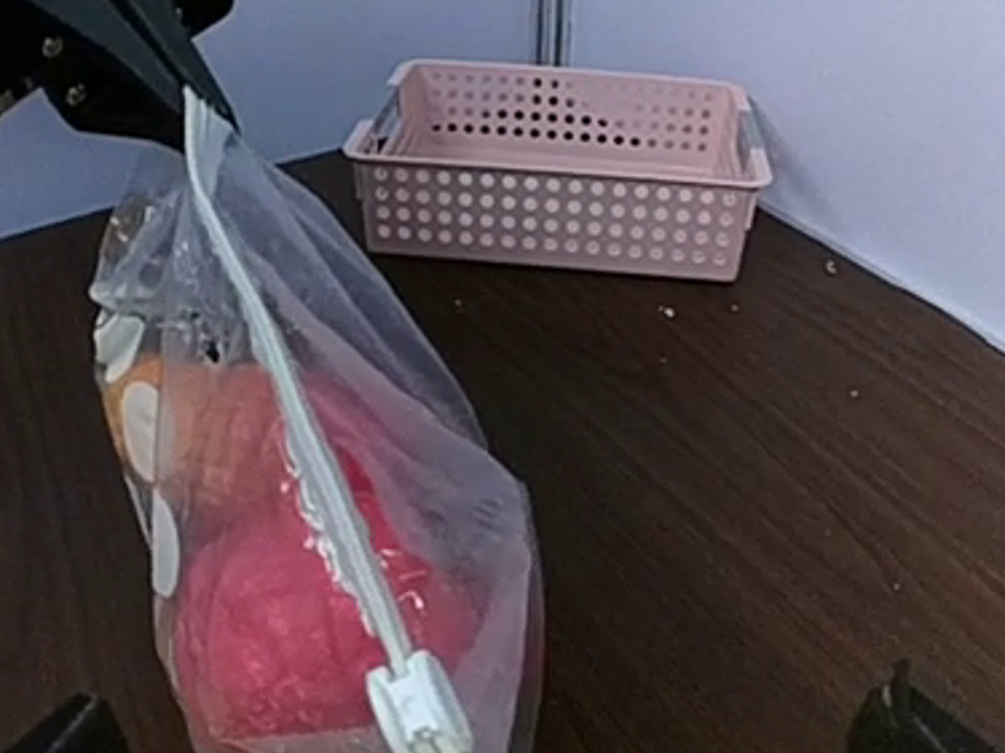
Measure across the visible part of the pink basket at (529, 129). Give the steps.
True size ≈ 28.7 cm
Edge pixels: (346, 150), (765, 185)
Size in pixels = √((765 - 346)² + (185 - 150)²) = 420 px
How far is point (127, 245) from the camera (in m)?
0.272
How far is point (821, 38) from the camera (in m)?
0.676
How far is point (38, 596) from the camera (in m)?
0.384
